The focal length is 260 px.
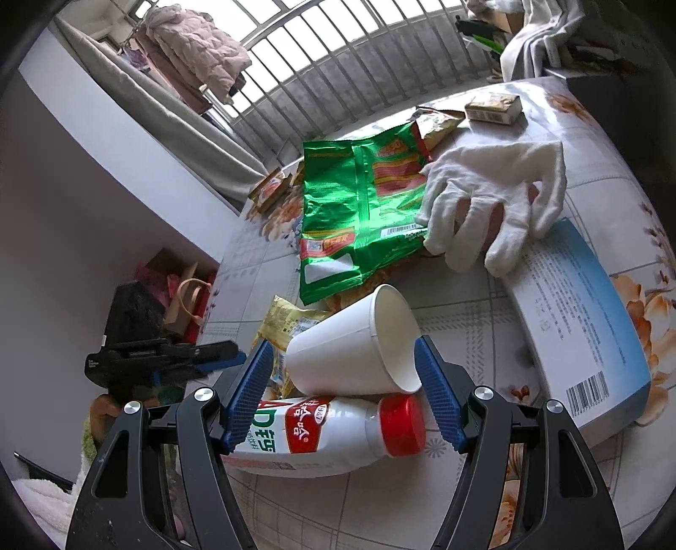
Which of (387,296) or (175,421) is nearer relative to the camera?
(175,421)

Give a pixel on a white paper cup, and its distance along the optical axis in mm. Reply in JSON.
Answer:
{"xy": [351, 347], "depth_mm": 141}

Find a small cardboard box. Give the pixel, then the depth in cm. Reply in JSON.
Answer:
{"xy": [492, 108], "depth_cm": 24.0}

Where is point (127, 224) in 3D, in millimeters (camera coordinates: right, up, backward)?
(-866, 216, -756)

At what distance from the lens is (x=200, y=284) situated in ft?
2.985

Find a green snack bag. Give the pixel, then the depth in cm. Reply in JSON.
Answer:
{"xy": [359, 212], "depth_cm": 27.0}

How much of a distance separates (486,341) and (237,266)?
383 millimetres

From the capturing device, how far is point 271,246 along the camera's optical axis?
0.380 m

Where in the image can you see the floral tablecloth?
(613, 169)

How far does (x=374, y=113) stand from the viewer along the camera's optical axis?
5.444 feet

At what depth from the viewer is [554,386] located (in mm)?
93

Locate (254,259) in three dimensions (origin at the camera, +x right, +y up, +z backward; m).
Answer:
(-0.142, 0.031, -0.392)

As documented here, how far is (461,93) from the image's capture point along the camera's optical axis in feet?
1.123

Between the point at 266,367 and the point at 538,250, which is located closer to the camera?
the point at 266,367

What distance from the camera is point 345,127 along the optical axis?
5.737 ft

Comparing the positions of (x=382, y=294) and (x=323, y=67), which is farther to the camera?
(x=323, y=67)

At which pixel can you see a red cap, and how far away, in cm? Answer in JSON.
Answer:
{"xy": [403, 425], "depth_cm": 12.0}

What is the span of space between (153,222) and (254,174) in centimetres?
57.1

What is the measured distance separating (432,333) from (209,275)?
3.509ft

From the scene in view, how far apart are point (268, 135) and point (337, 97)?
664mm

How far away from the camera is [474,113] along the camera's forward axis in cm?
27.1

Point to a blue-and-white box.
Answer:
(583, 322)

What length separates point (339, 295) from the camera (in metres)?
0.226
